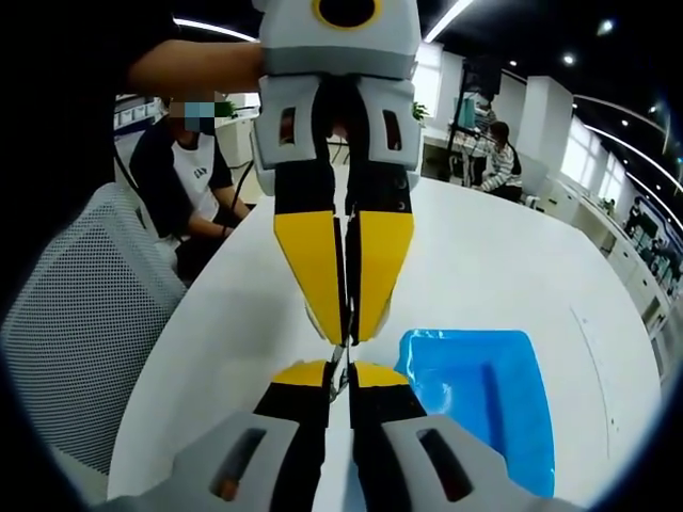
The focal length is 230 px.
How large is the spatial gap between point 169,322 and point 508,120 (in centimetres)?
484.6

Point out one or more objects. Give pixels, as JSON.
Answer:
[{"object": "tweezers", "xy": [339, 374]}]

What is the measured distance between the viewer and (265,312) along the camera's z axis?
210mm

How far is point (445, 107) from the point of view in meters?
3.002

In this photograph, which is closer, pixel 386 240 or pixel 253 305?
pixel 386 240

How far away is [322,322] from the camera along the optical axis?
74 millimetres

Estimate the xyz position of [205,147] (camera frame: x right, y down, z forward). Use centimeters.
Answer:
(-44.8, -36.7, 56.0)

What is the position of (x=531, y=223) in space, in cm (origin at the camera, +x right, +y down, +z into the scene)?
(53.3, -10.7, 46.9)

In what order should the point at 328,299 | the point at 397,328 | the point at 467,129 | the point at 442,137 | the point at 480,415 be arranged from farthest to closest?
the point at 442,137 → the point at 467,129 → the point at 397,328 → the point at 480,415 → the point at 328,299

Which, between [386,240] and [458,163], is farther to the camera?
[458,163]

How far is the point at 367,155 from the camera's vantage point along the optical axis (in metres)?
0.084

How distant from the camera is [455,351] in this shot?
0.154 metres

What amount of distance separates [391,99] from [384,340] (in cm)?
18.9

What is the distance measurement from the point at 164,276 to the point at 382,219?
246 mm

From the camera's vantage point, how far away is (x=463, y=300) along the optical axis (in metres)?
0.242

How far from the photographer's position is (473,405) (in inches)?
5.56

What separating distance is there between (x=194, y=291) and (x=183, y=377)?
0.344ft

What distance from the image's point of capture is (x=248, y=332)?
0.621 ft
